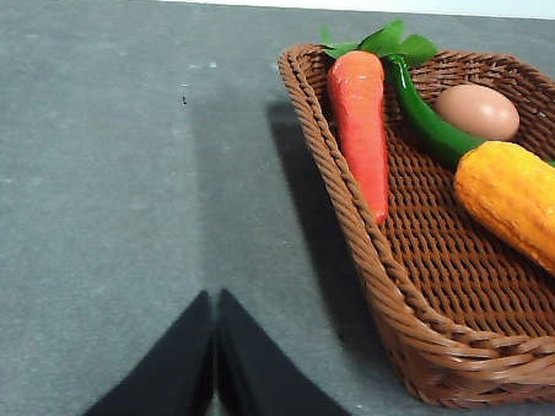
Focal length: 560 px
- range to the brown wicker basket near (532, 345) from gripper tips (centimetres): 12.9
- forward gripper travel left to the corn near (523, 200) (centimetres): 16.6
- the corn near (523, 200) horizontal side vs hand: right
